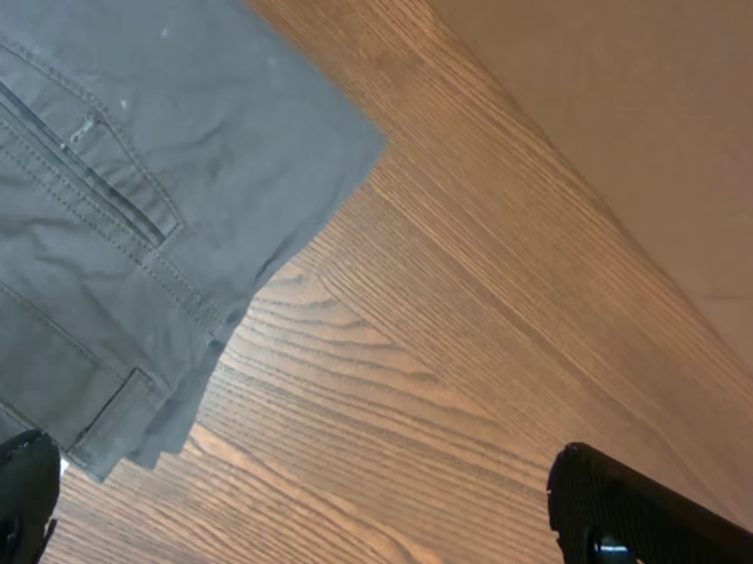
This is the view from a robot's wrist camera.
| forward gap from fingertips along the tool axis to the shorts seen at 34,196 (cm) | 15.5 |
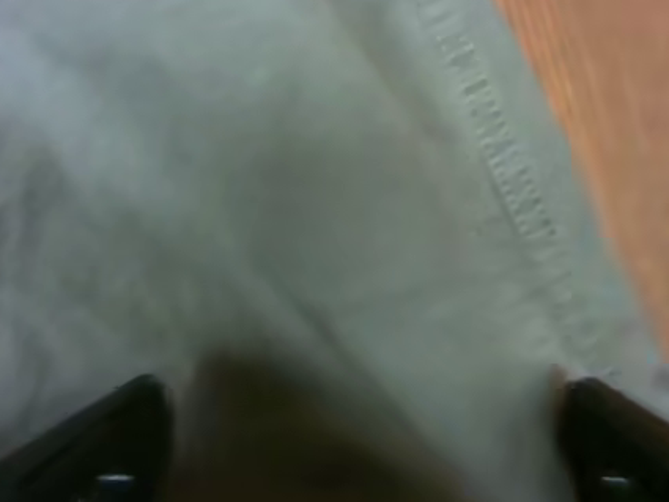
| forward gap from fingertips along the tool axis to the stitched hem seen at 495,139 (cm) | 7.5 |
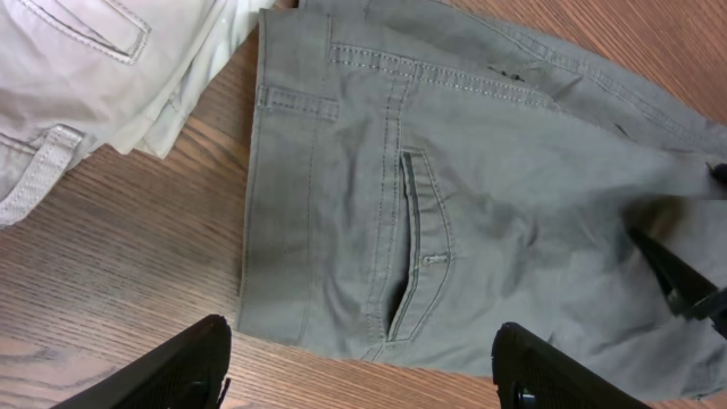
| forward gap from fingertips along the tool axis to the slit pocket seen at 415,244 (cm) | 11.7 |
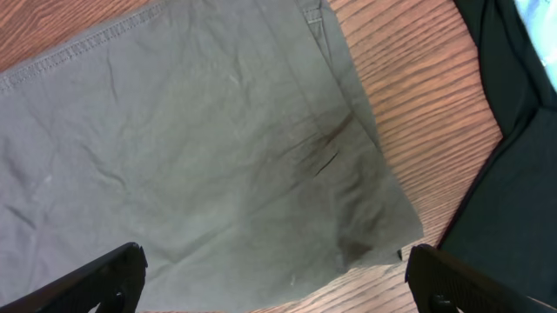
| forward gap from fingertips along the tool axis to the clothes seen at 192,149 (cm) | 17.7 |
